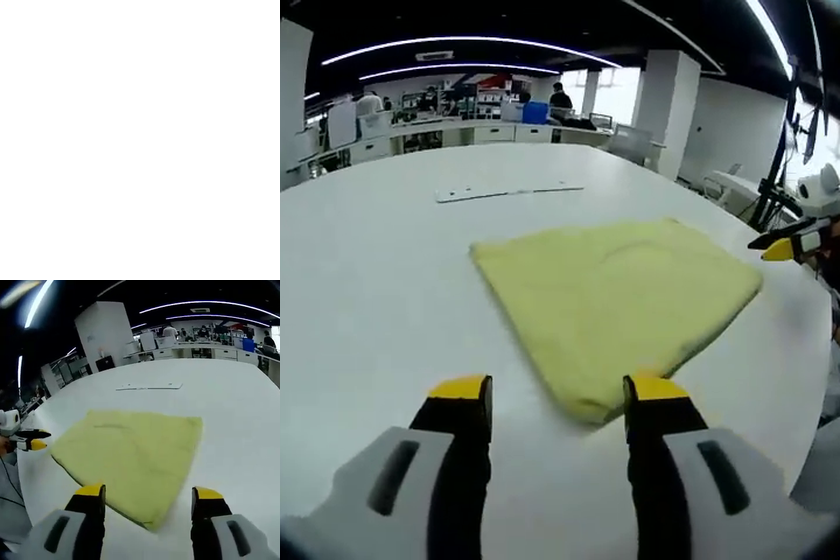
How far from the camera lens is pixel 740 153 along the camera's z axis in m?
3.116

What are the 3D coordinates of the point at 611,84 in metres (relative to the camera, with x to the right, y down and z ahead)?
(1.235, -4.504, 4.283)

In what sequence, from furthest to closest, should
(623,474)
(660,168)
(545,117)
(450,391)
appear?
(660,168) → (545,117) → (623,474) → (450,391)

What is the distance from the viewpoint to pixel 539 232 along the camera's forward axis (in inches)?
12.49

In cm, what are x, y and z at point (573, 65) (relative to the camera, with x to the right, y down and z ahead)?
(39.5, -565.1, 467.7)

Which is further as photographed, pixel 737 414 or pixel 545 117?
pixel 545 117

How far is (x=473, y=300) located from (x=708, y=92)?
5.509 metres

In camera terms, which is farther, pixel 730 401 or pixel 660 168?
pixel 660 168

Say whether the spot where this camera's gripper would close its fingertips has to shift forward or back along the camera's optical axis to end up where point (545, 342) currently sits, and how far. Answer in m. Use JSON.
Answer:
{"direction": "forward", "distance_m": 0.055}

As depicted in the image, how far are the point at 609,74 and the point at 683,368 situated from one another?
6455 millimetres

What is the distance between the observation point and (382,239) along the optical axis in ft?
0.862

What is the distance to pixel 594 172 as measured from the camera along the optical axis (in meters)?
0.627

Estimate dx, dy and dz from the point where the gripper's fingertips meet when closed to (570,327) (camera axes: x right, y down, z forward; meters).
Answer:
(0.013, -0.010, 0.069)

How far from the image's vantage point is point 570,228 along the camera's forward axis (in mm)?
337

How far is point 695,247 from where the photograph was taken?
0.344m

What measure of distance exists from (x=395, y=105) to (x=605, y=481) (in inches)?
262.53

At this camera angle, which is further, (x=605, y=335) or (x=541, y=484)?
(x=605, y=335)

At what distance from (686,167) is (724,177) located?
120.87 inches

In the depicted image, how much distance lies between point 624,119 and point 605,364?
563.5cm

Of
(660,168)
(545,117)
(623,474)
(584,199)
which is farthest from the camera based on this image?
(660,168)

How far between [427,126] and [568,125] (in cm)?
157.7

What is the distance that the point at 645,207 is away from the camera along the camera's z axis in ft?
1.532

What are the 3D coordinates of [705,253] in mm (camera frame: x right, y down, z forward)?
(229, -40, 338)

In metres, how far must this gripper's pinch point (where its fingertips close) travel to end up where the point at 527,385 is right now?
0.042

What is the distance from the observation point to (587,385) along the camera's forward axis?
156mm

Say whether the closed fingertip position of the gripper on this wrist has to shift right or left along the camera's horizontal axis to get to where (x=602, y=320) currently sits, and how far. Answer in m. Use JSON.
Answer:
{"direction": "right", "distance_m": 0.041}

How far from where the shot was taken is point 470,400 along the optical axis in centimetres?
8.4
